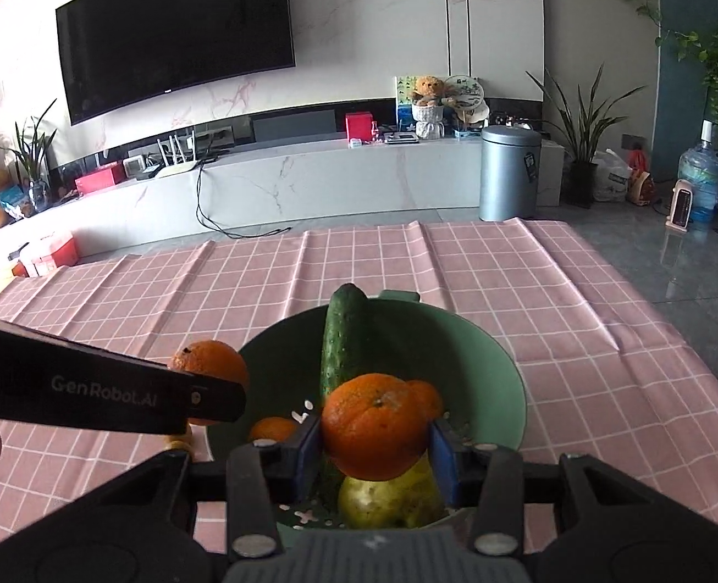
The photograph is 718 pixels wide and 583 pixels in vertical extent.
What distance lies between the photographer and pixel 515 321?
41.3cm

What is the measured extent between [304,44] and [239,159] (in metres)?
0.613

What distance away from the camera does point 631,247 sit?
4.715 feet

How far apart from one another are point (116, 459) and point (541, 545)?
340 millimetres

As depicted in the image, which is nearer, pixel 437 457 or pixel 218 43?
pixel 437 457

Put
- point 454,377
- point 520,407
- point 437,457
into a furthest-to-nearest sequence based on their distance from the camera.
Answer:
point 454,377
point 520,407
point 437,457

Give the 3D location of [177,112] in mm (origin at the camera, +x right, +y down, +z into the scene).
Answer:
(-893, -899, 1762)

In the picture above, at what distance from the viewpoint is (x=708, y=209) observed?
1.613m

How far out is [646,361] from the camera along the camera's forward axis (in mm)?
336

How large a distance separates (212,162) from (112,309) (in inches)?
55.78

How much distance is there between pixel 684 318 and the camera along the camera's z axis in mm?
1016

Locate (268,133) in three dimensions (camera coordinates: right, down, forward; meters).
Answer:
(-0.443, -0.771, 1.873)

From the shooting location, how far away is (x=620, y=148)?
1896 millimetres

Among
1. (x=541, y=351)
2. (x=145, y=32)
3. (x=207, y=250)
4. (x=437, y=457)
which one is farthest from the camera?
(x=145, y=32)

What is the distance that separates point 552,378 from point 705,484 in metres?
0.174

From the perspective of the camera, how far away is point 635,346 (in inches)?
14.08

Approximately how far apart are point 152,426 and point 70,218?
7.291ft

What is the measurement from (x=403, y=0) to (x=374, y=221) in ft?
3.509

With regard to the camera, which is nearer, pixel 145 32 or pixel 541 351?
pixel 541 351

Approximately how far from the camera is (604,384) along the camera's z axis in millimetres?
319

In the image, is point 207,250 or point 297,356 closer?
point 297,356

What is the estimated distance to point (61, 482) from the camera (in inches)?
10.50

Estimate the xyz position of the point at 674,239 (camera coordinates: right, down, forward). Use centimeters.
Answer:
(146.1, -28.1, 150.3)
